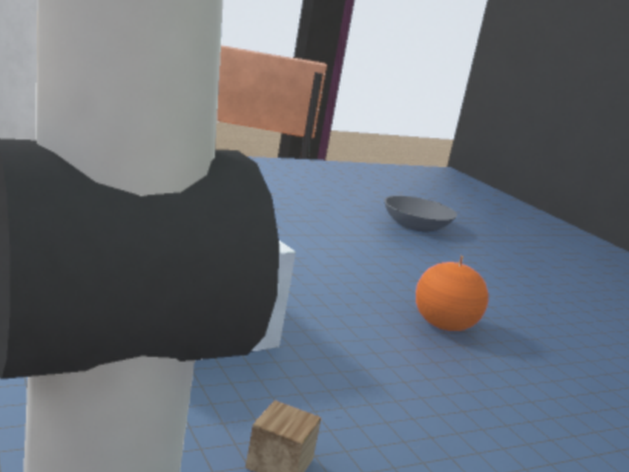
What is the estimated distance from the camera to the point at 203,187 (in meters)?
0.24

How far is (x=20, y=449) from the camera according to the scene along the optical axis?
0.41 m

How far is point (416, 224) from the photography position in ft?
3.04

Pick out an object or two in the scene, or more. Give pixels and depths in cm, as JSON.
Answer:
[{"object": "bowl", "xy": [419, 209], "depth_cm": 100.1}, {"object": "cube", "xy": [283, 443], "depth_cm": 41.5}]

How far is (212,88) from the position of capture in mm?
248

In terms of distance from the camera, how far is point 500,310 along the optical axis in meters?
0.74

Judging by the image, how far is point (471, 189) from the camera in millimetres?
1233

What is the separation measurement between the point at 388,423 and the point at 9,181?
1.163ft

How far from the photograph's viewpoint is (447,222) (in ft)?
3.06

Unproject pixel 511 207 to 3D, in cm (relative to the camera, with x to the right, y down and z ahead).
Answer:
(31.5, -4.5, 115.9)

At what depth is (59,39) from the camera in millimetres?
225

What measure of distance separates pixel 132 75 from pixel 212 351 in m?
0.10

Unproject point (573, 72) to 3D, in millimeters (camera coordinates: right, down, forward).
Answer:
(397, -251, 1120)

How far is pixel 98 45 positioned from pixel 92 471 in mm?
148
